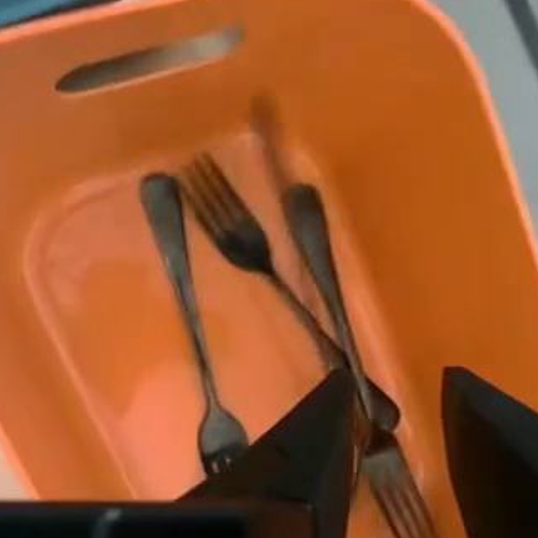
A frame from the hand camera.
Question: How far should the fingers shift up or down, in the wrist frame, to be in line with the silver fork at pixel (384, 464)? [mm] Roughly is fine.
Answer: down 138

Question: the depth at the silver fork at pixel (384, 464)? [mm] Roughly is fine.
Answer: 301

